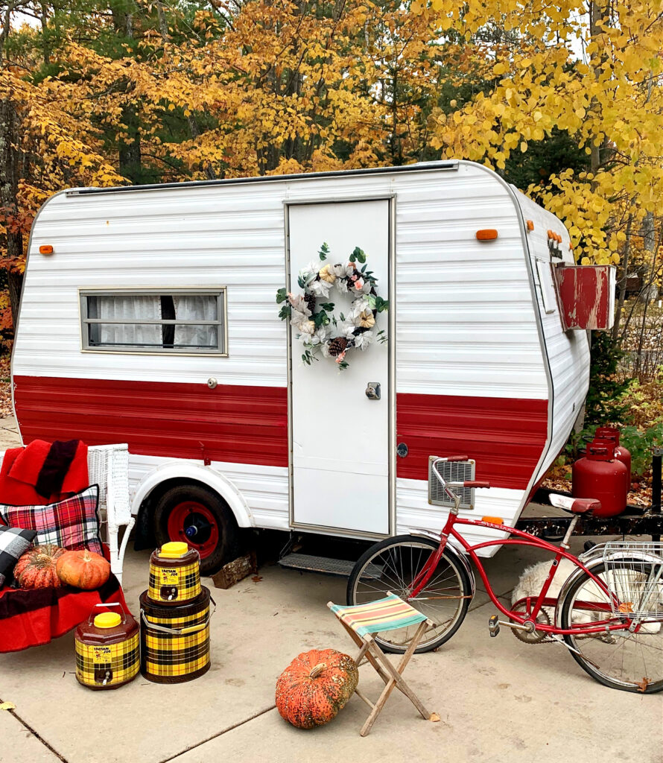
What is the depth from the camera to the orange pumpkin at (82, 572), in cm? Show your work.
Opposite edges: (55, 570), (110, 570)
True size parallel to the image plane ~ 31.5 cm
Apparent size = 110 - 55 = 55 px
Focal length ~ 740 px
Depth = focal length * true size / apparent size = 740 * 31.5 / 55 = 423.8 cm
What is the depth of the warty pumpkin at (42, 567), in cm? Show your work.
Opposite edges: (14, 579), (60, 579)
True size parallel to the image plane ~ 26.6 cm
Apparent size = 60 - 14 = 46 px
Depth = focal length * true size / apparent size = 740 * 26.6 / 46 = 427.9 cm
